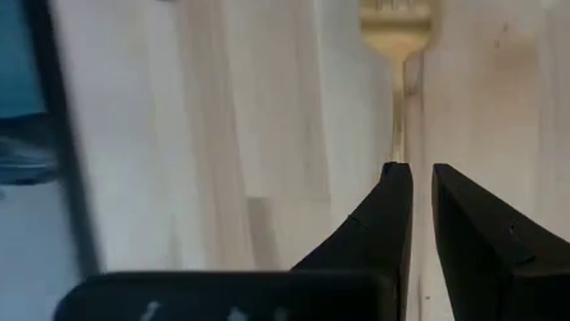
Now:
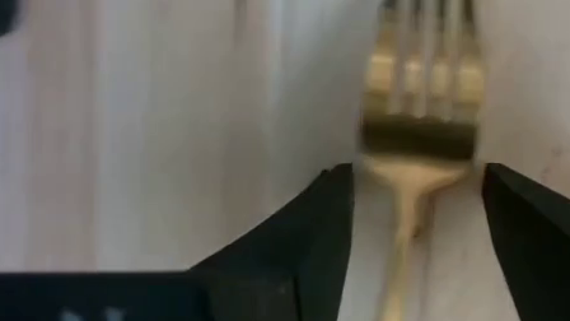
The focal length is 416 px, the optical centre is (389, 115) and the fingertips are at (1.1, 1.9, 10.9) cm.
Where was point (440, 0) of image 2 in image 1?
out of view
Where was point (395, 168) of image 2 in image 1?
[384, 39]
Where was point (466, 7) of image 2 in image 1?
out of view
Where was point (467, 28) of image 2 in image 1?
out of view
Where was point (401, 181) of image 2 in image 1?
[390, 47]
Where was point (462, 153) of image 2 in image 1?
[425, 29]
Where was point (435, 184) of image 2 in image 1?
[410, 48]
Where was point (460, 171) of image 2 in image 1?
[425, 40]
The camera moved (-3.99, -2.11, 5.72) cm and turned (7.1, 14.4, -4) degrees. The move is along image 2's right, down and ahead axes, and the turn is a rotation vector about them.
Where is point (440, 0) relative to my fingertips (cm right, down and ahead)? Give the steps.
Match in image 1: out of view, so can't triangulate
Estimated depth: about 9.6 cm
Right of the camera = (x - centre x) * depth / focal length = (440 - 389) * 9.6 / 416 = 1.2 cm
Down from the camera = (y - centre y) * depth / focal length = (0 - 115) * 9.6 / 416 = -2.7 cm
Offset = (right, down, depth) - fingertips = (1.2, -2.7, 9.6) - (1.1, 1.9, 10.9) = (0.1, -4.6, -1.3) cm
Between the fingers? no
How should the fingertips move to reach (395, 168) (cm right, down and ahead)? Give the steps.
Match in image 1: (384, 39)
Lens distortion: small
Without the rotation = (384, 39) rotated by (-7.1, -14.4, 4) degrees = (281, 86)
Parallax in x = 281 - 395 = -114 px
Pixels from centre = 281 - 389 = -108 px
Depth = (focal length * move right - pixels from centre * move ahead) / parallax = (416 * (-3.99) - (-108) * 5.72) / (-114) = (-1659.84 - (-617.76)) / (-114) = -1042.08 / (-114) = 9.1 cm
Right of the camera = (x - centre x) * depth / focal length = (395 - 389) * 9.1 / 416 = 0.1 cm
Down from the camera = (y - centre y) * depth / focal length = (168 - 115) * 9.1 / 416 = 1.2 cm
Offset = (right, down, depth) - fingertips = (0.1, 1.2, 9.1) - (1.1, 1.9, 10.9) = (-1.0, -0.7, -1.8) cm
Between the fingers? maybe
